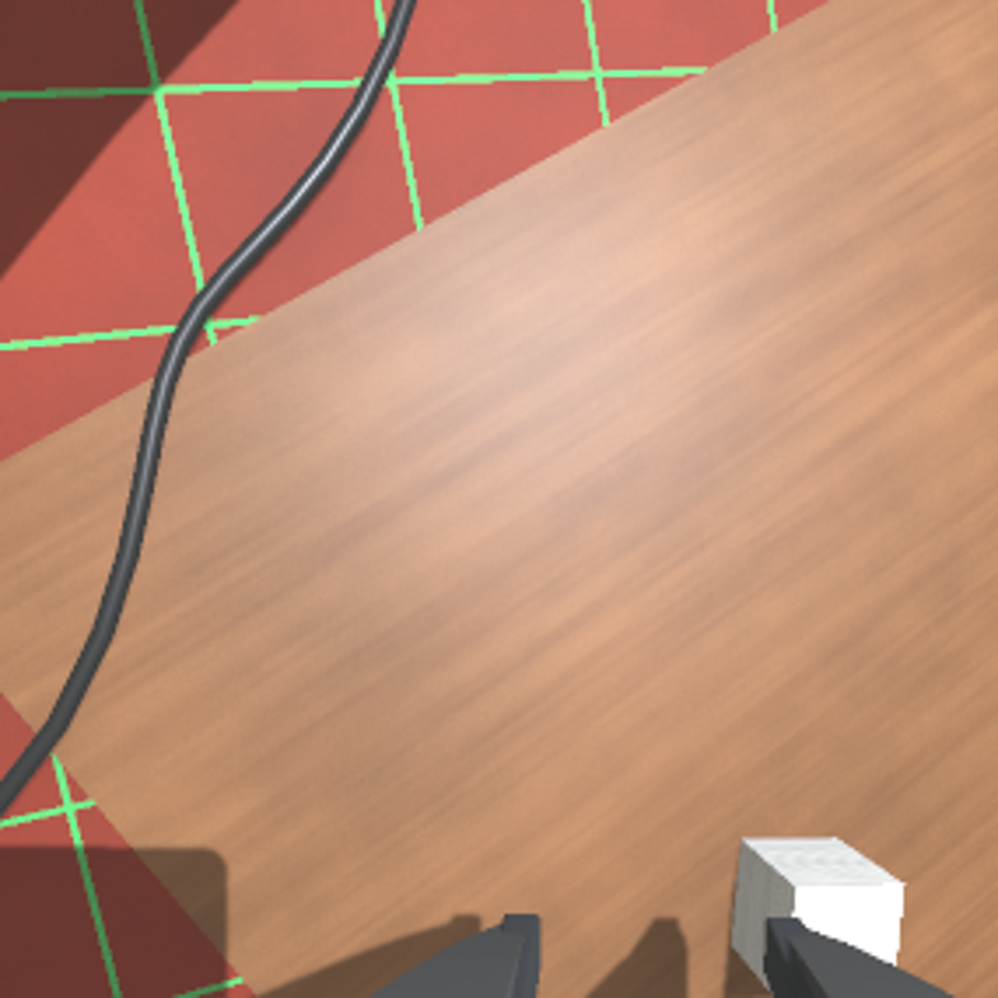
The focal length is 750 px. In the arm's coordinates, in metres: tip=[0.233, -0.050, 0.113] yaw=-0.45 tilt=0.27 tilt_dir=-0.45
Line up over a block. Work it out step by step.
Block: pixel (814, 894)
Where the gripper would land: (595, 853)
Gap right in the image ≈ 0.043 m
Gap up in the image ≈ -0.002 m
Image right, in the arm's axes = (cos(yaw), sin(yaw)) = (cos(-0.45), sin(-0.45)) = (0.900, -0.435)
Image up, in the arm's axes = (-sin(yaw), cos(yaw)) = (0.435, 0.900)
Move = gap right · image right + gap up · image up = 0.043 · (0.900, -0.435) + (-0.002) · (0.435, 0.900) = (0.038, -0.021) m
Target = tip + move = (0.233, -0.050) + (0.038, -0.021) = (0.271, -0.071) m
Length of the move = √(0.038² + (-0.021)²) = 0.043 m
Lined up already (within 0.02 m)? 0.043 ≥ 0.02, so no
